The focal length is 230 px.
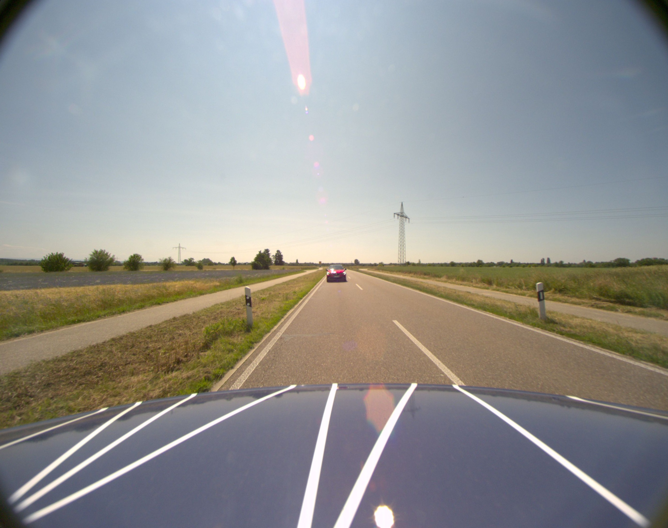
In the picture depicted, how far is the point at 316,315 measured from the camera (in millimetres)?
7776

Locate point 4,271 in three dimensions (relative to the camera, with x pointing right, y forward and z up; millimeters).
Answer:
(-69858, 49552, -963)

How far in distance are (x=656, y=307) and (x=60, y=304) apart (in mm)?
21294

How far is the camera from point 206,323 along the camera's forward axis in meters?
7.50

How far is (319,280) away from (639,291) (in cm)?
2061

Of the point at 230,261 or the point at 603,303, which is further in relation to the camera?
the point at 230,261

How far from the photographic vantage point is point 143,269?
6481cm

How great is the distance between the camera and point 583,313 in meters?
8.86

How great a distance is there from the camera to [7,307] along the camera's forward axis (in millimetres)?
7148

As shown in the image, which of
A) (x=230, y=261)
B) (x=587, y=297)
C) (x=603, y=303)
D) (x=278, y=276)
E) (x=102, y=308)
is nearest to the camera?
(x=102, y=308)

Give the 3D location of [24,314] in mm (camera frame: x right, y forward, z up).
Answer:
(-9051, 6832, -1403)

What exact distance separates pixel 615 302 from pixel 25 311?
2085cm

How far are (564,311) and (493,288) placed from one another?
7064mm

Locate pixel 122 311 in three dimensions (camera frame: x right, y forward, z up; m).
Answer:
(-8.06, 8.89, -1.71)

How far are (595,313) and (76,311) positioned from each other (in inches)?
741

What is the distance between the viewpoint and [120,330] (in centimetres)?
685

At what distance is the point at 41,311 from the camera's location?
7400mm

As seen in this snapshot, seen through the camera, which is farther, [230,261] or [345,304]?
[230,261]

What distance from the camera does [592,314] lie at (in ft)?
28.6

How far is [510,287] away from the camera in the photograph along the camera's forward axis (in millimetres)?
15810

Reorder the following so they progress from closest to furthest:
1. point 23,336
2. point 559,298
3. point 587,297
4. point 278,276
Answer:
point 23,336 < point 587,297 < point 559,298 < point 278,276

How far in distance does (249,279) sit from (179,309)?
14743 millimetres

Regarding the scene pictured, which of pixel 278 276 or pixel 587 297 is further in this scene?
pixel 278 276
